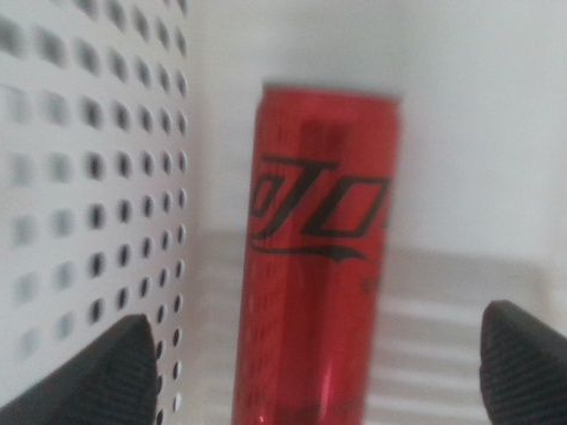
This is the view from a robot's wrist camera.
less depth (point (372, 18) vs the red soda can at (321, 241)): The red soda can at (321, 241).
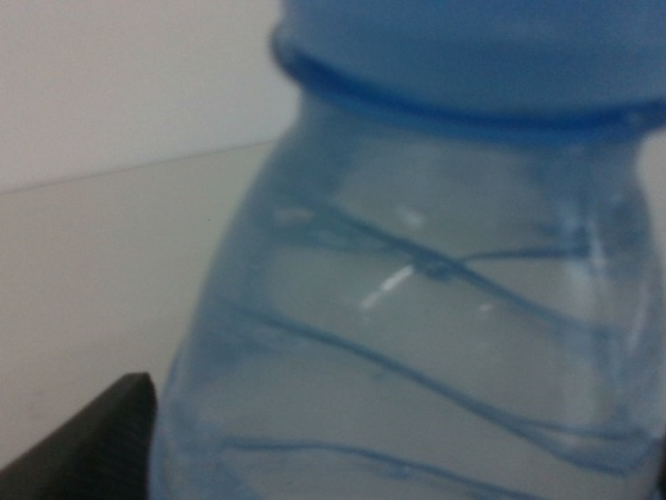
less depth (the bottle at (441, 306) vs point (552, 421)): Point (552, 421).
